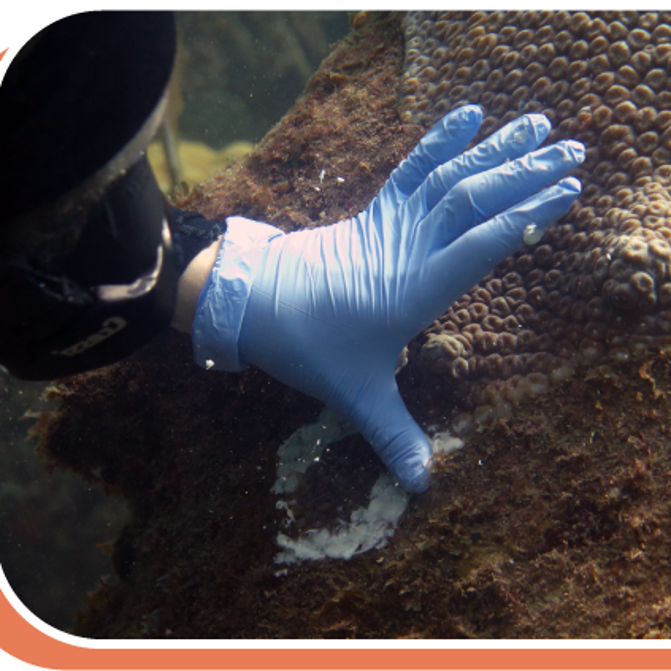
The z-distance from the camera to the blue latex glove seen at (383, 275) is 26.0 cm.
